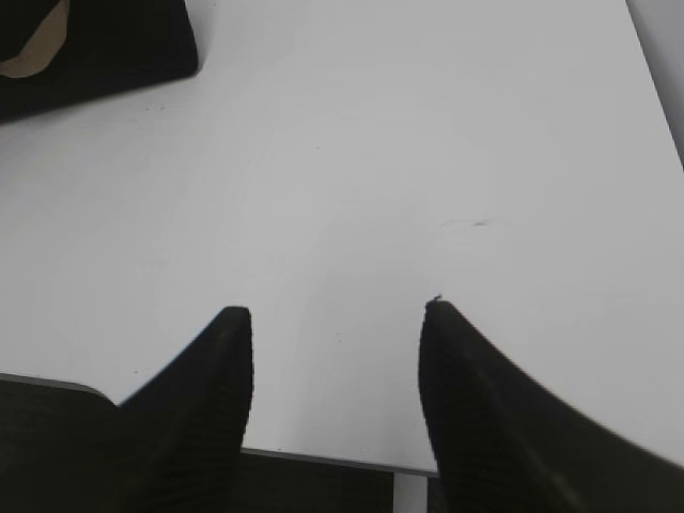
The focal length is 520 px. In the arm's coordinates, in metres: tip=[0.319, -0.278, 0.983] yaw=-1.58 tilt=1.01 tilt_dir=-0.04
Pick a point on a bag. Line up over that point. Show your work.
Bag: pixel (96, 47)
Going straight down, the gripper lands at: (313, 488)
Offset right in the image ≈ -0.174 m
Offset up in the image ≈ 0.306 m
Image right, in the arm's axes = (cos(yaw), sin(yaw)) = (cos(-1.58), sin(-1.58)) = (-0.009, -1.000)
Image up, in the arm's axes = (-sin(yaw), cos(yaw)) = (1.000, -0.009)
Move = offset right × image right + offset up × image up = -0.174 × (-0.009, -1.000) + 0.306 × (1.000, -0.009) = (0.308, 0.171) m
New position = tip + move = (0.319, -0.278) + (0.308, 0.171) = (0.627, -0.107) m
Distance to move = √(0.308² + 0.171²) = 0.352 m
Lined up before moving (within 0.02 m)? 0.352 ≥ 0.02, so no
